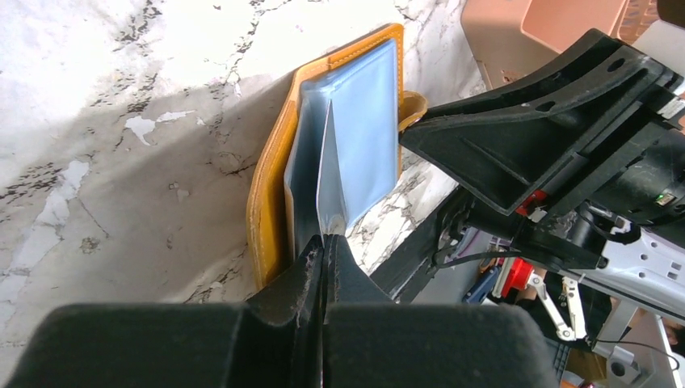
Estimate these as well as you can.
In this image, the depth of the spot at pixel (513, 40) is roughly 24.7 cm.
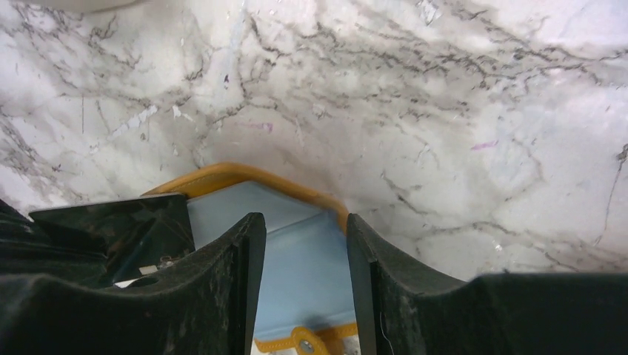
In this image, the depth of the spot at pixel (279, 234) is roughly 18.7 cm.
